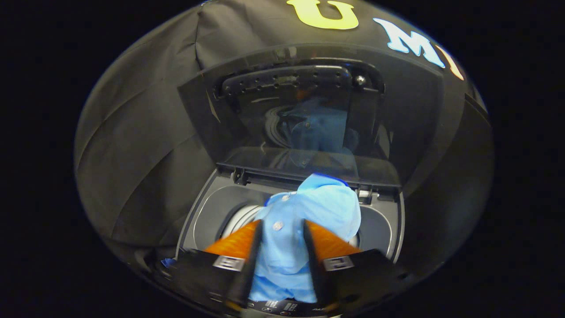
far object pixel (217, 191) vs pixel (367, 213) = pixel (217, 191)
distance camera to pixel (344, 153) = 19.5 cm
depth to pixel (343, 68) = 10.0 cm
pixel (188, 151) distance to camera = 55.5 cm
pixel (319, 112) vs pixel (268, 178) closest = pixel (319, 112)
